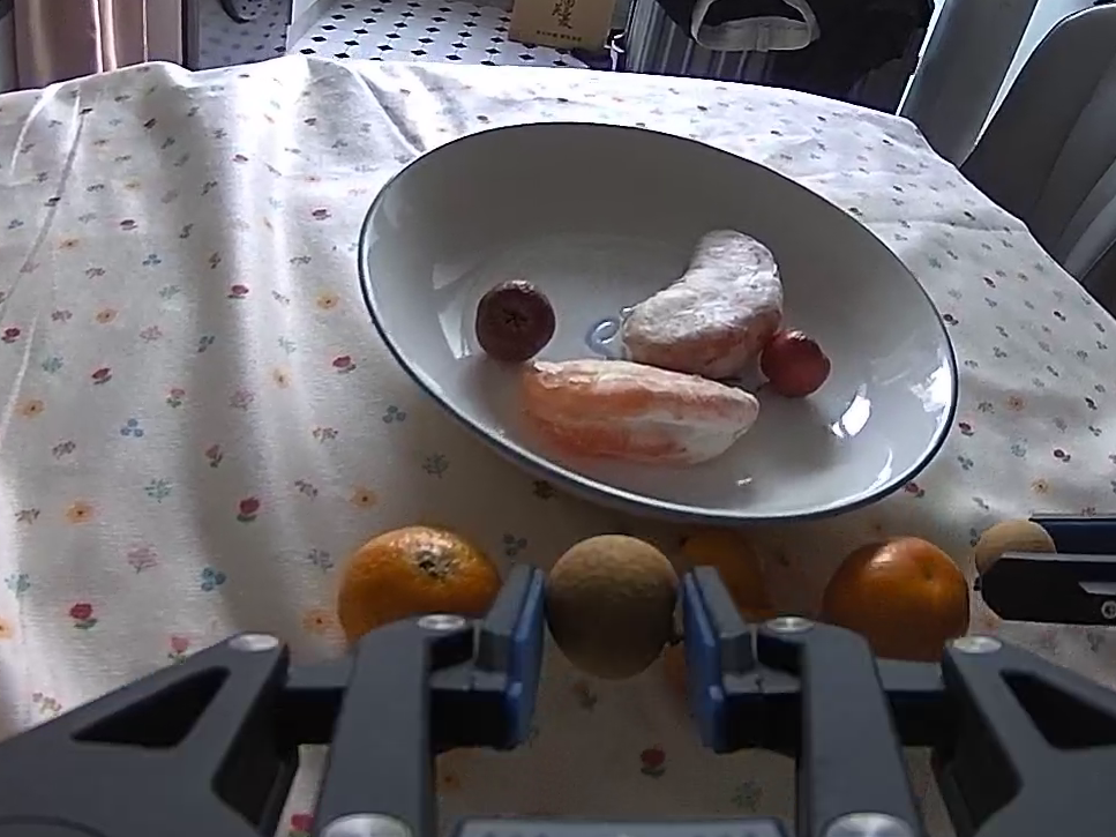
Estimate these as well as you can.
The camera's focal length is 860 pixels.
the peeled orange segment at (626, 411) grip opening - 3cm
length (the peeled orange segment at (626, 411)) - 7cm
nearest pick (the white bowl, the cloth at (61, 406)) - the cloth
